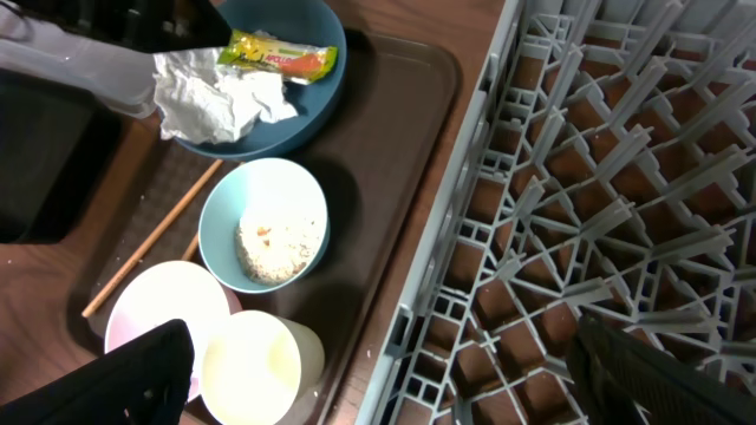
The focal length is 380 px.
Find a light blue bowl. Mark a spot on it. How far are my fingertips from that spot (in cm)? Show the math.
Where the fingertips would meet: at (373, 351), depth: about 9.5 cm
Light blue bowl: at (272, 184), depth: about 36.0 cm
Ahead = object depth - fingertip depth = 36.0 - 9.5 = 26.5 cm
Right of the fingertips: about -9.6 cm
Down from the fingertips: about -5.9 cm
Distance = sqrt(ahead^2 + right^2 + down^2) = sqrt(26.5^2 + (-9.6)^2 + (-5.9)^2) = 28.8 cm
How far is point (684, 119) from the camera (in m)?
0.323
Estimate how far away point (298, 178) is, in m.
0.344
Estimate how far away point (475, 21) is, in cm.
40.1
